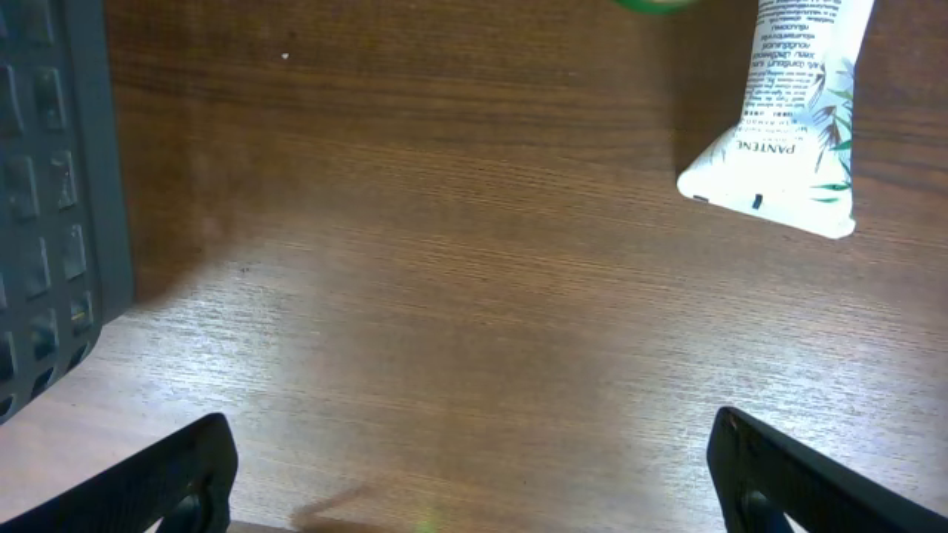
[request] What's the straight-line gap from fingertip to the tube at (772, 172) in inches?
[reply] 7.2 inches.
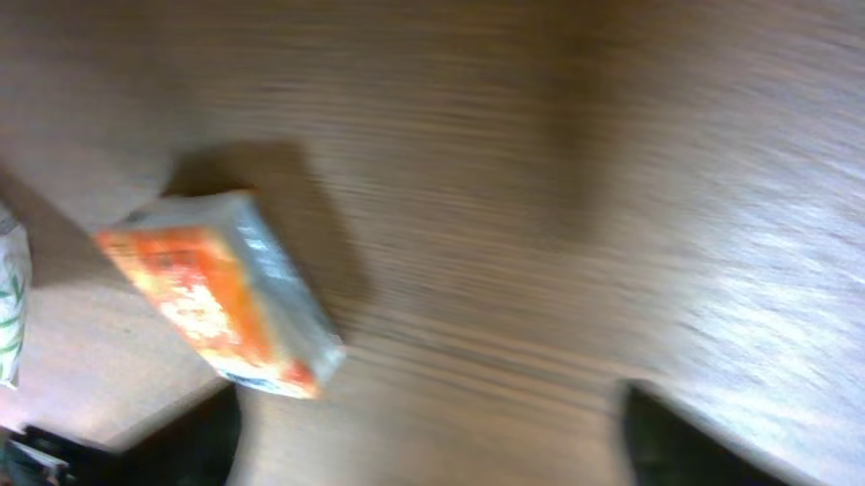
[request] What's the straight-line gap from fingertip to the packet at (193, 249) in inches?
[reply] 3.0 inches.
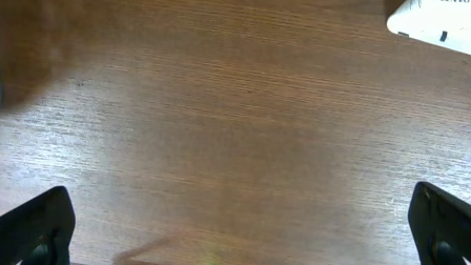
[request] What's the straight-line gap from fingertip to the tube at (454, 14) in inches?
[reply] 7.2 inches.
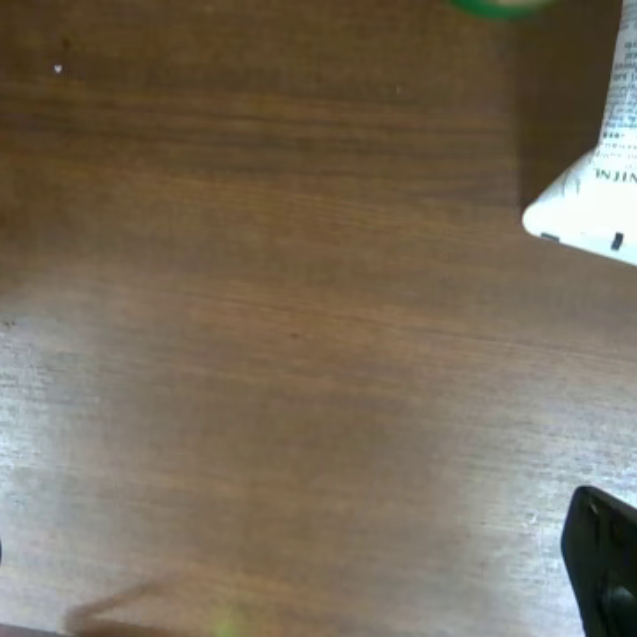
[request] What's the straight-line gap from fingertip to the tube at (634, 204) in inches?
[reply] 7.2 inches.
